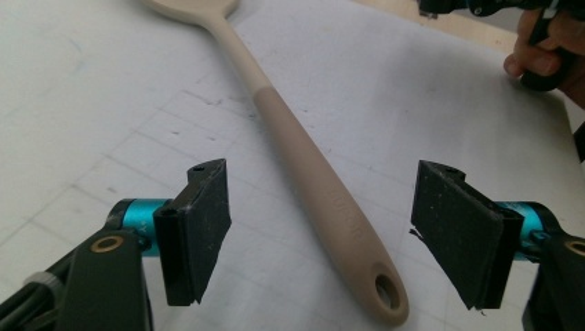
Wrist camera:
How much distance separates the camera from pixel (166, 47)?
20.5 cm.
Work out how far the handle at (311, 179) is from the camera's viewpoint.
13.2 cm.
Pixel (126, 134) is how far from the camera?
15.2 cm.
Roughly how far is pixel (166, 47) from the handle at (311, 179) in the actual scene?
14.9 cm.
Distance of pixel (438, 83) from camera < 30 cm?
Yes.
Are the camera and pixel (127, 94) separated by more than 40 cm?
No.
